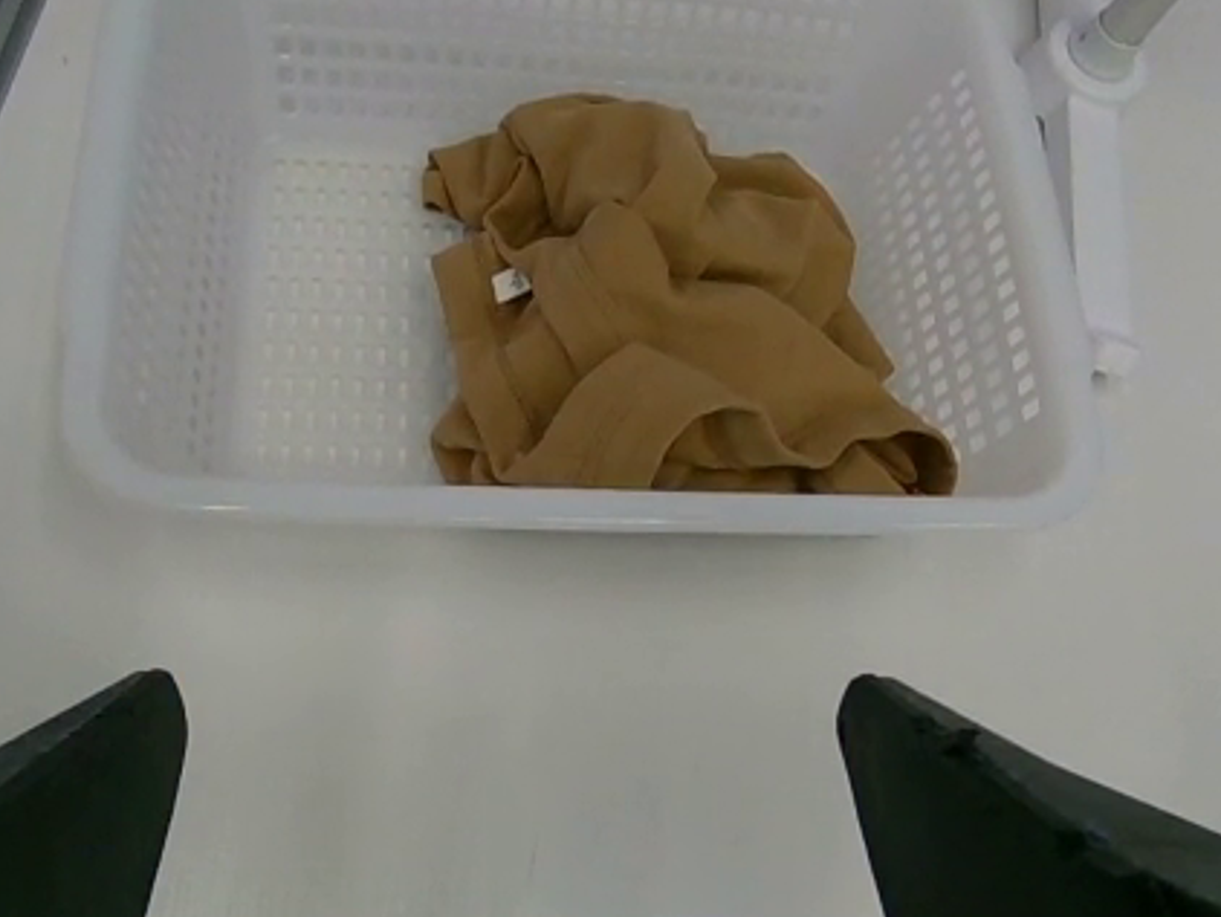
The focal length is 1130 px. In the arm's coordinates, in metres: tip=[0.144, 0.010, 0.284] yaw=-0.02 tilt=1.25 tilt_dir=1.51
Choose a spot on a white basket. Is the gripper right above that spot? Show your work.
White basket: pixel (574, 501)
Where the gripper would land: (432, 891)
Gap right in the image ~ 0.035 m
Gap up in the image ~ 0.111 m
Image right, in the arm's axes = (cos(yaw), sin(yaw)) = (cos(-0.02), sin(-0.02)) = (1.000, -0.020)
Image up, in the arm's axes = (-sin(yaw), cos(yaw)) = (0.020, 1.000)
Move = gap right * image right + gap up * image up = 0.035 * (1.000, -0.020) + 0.111 * (0.020, 1.000) = (0.037, 0.110) m
Goal = tip + move = (0.144, 0.010) + (0.037, 0.110) = (0.181, 0.120) m
Distance to move = sqrt(0.037**2 + 0.110**2) = 0.116 m
Lined up (within 0.02 m)? 0.116 >= 0.02, so no
